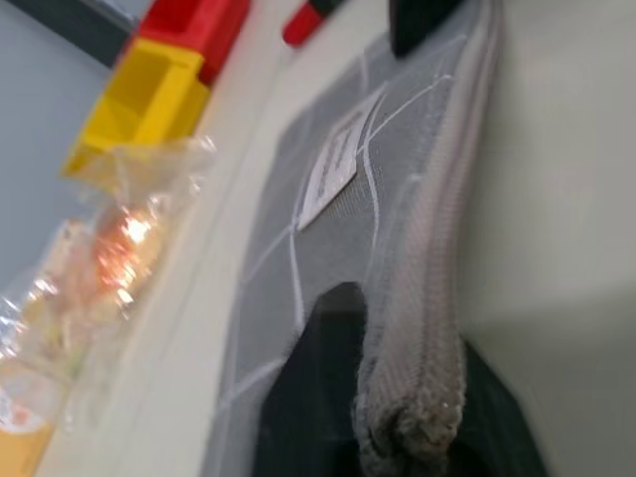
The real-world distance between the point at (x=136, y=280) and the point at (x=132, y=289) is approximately 0.7 cm.
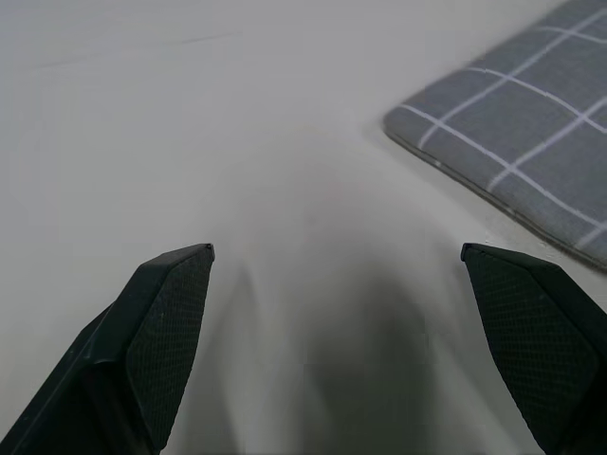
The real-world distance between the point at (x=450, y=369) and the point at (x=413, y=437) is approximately 2.1 cm.
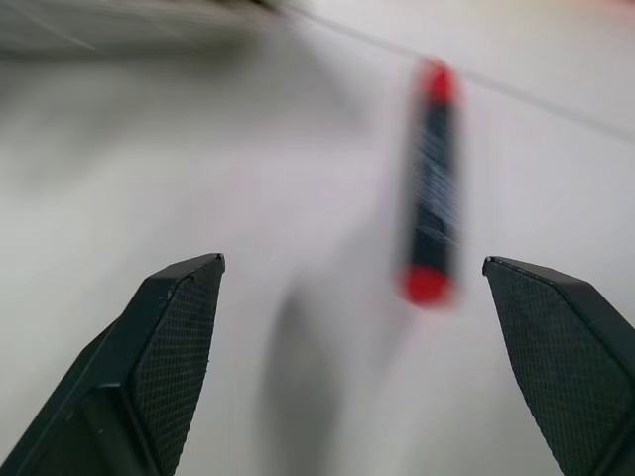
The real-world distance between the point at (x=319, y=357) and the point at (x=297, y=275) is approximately 3.1 cm.
